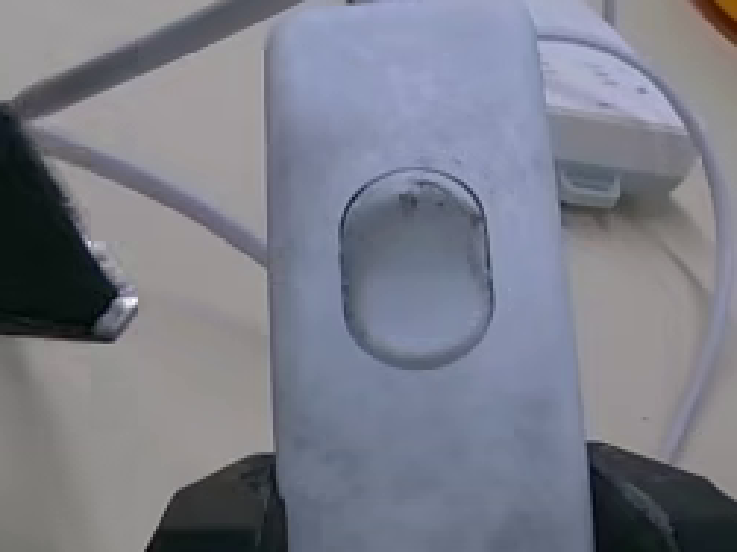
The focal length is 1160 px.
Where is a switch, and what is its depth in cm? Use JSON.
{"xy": [403, 309], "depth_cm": 9.3}
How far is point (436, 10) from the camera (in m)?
0.100
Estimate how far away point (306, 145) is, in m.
0.097
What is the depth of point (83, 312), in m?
0.124
